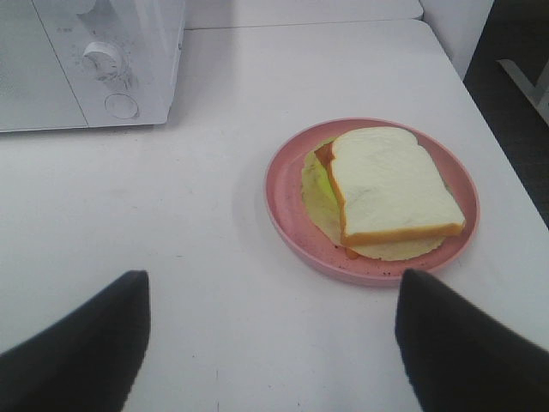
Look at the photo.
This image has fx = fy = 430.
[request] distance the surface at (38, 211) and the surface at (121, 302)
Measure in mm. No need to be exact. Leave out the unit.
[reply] 417
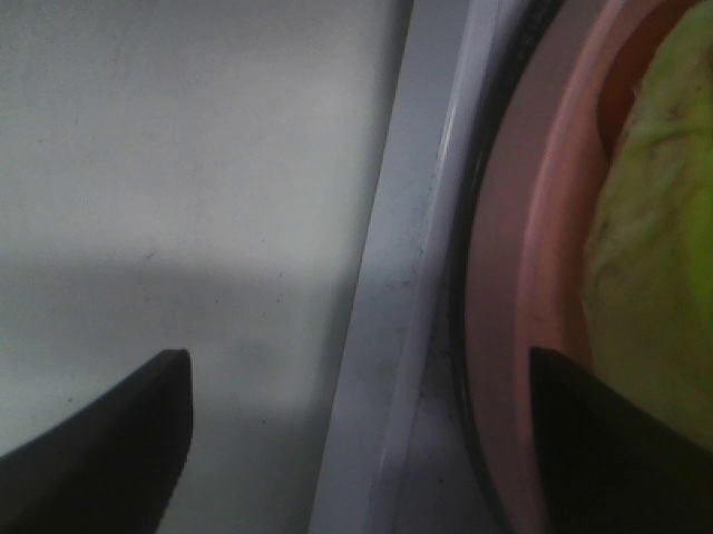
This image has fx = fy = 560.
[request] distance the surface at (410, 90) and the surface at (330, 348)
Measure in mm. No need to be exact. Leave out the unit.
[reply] 83
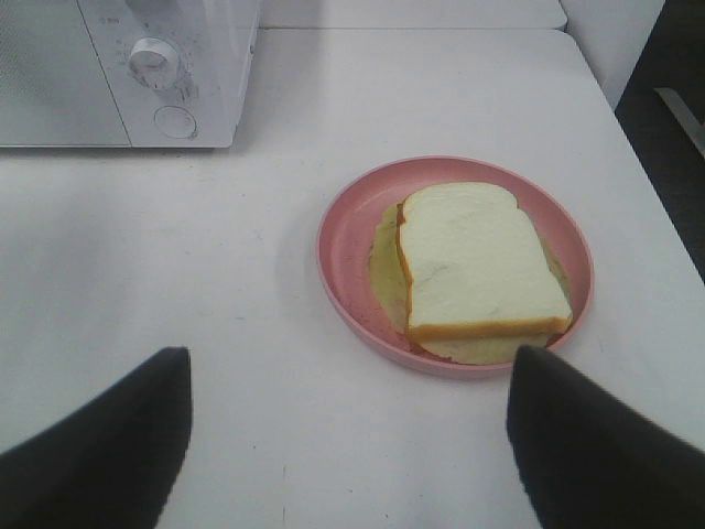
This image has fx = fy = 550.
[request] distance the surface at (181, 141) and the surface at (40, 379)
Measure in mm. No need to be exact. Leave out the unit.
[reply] 234
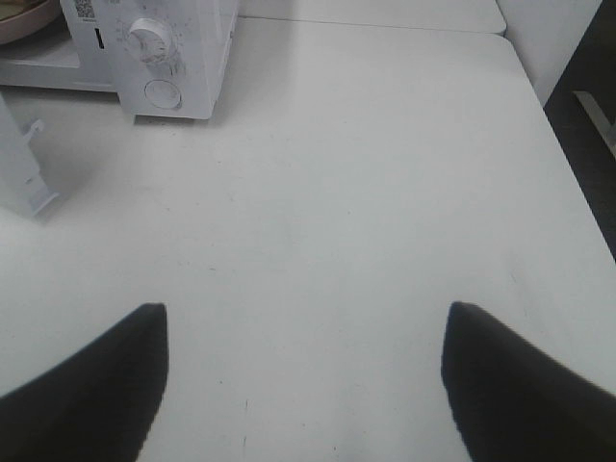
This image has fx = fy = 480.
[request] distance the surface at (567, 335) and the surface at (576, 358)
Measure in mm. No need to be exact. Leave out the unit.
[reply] 20
